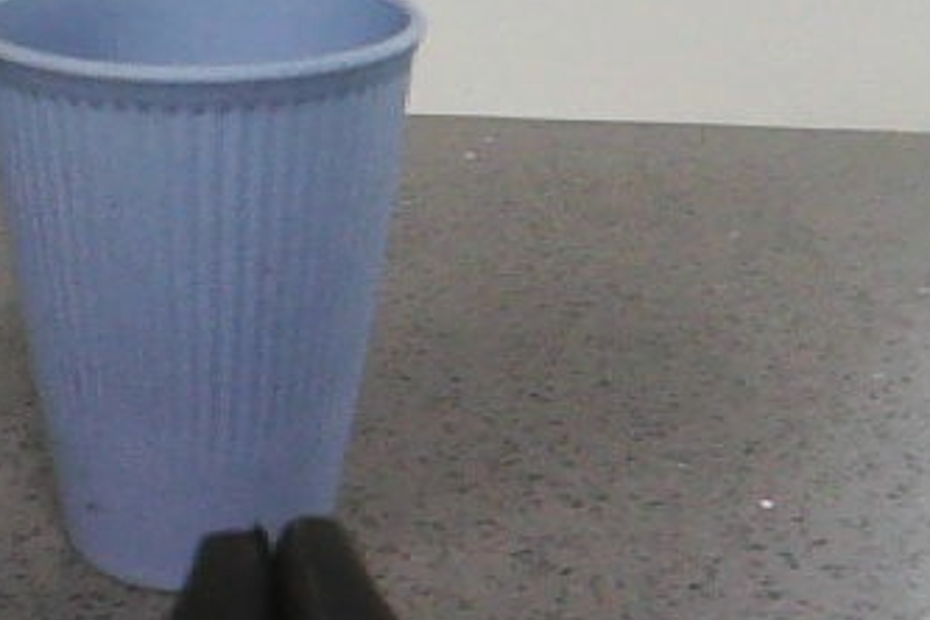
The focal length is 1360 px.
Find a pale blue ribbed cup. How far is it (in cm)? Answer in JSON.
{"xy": [196, 272], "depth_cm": 22.8}
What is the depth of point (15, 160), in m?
0.232
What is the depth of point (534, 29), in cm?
55.4
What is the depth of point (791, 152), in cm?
51.5
